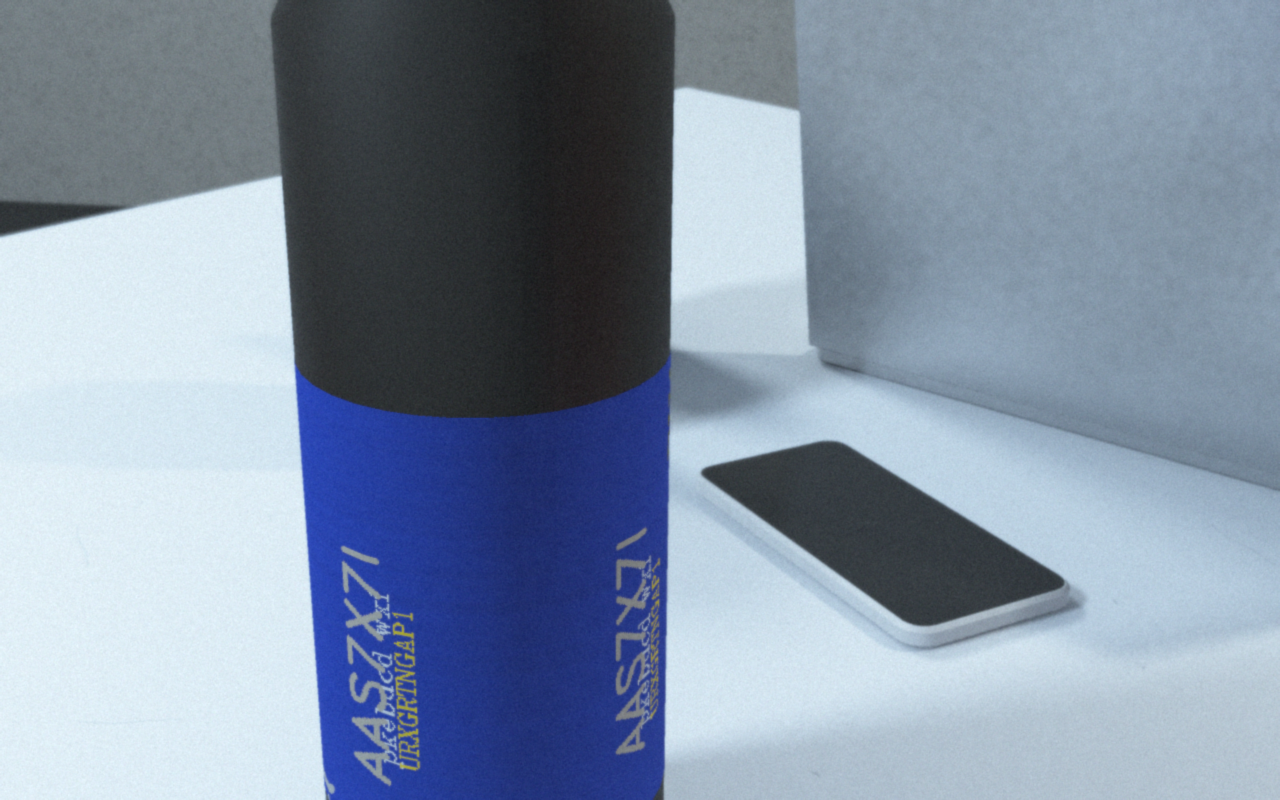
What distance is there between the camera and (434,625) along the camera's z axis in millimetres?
394

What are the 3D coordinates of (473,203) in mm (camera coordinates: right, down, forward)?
(-34, -40, 357)

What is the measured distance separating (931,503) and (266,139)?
3.83 m

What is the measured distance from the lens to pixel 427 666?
0.40m

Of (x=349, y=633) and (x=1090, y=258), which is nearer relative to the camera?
(x=349, y=633)

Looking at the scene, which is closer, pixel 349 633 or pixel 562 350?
pixel 562 350

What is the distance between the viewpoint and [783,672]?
577 millimetres

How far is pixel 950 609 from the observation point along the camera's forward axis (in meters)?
0.60

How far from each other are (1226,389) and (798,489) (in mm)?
177

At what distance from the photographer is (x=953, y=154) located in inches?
29.20

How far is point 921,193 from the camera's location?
2.496 feet

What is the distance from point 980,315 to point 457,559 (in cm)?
43.1

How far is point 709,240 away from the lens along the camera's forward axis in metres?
1.02

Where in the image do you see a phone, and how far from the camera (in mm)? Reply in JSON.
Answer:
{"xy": [883, 543], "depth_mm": 646}

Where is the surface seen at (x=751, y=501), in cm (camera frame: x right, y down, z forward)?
(4.3, 3.9, 67.9)

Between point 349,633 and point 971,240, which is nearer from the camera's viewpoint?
point 349,633

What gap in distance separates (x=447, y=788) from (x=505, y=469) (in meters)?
0.08

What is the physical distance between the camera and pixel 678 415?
77.9 centimetres
